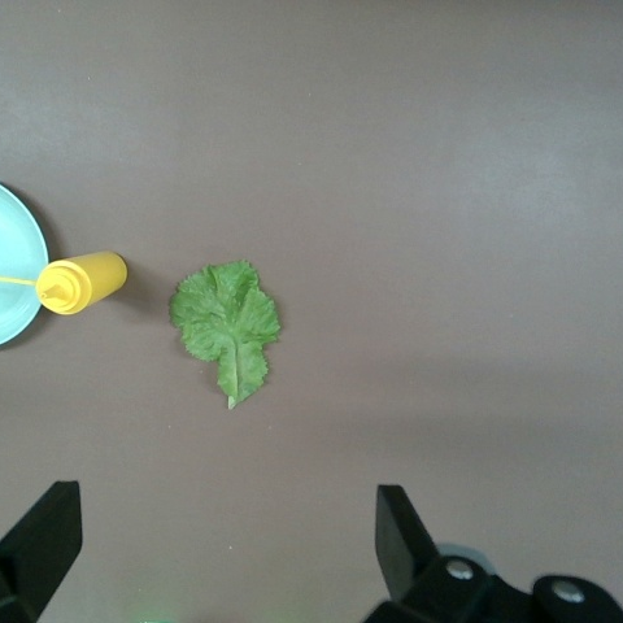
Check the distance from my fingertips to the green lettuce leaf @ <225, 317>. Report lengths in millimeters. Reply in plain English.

The Euclidean distance from the gripper fingertips to the green lettuce leaf @ <225, 317> is 414 millimeters.

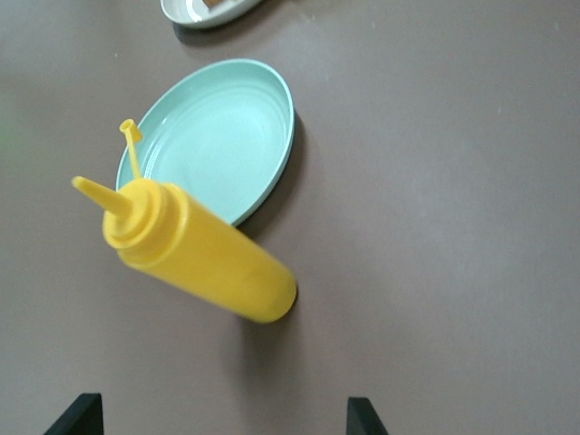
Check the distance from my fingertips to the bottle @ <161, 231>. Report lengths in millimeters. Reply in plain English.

The Euclidean distance from the gripper fingertips to the bottle @ <161, 231> is 83 millimeters.

